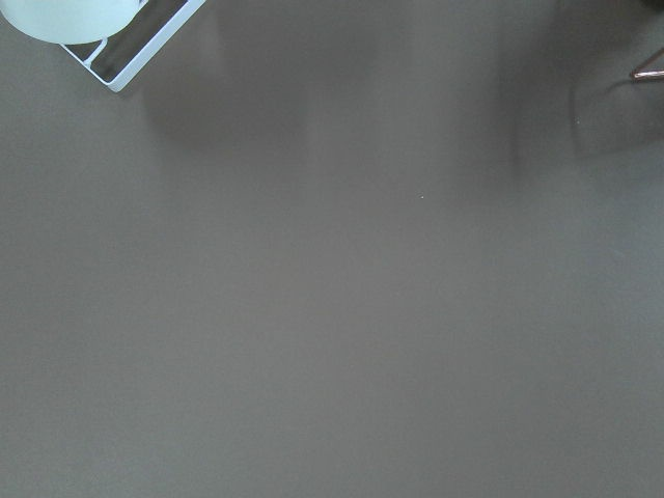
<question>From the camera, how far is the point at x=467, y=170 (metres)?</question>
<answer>0.356 metres, roughly.</answer>
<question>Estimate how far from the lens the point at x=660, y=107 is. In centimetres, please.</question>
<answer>Roughly 36.0 centimetres from the viewpoint.</answer>
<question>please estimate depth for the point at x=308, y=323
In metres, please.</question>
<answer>Depth: 0.348 metres.</answer>
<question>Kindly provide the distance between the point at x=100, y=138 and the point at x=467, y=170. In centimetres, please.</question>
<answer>They're about 27.2 centimetres apart.</answer>
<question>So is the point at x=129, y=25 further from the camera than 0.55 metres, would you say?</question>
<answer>No.</answer>
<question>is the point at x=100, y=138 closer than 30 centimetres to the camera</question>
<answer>No.</answer>
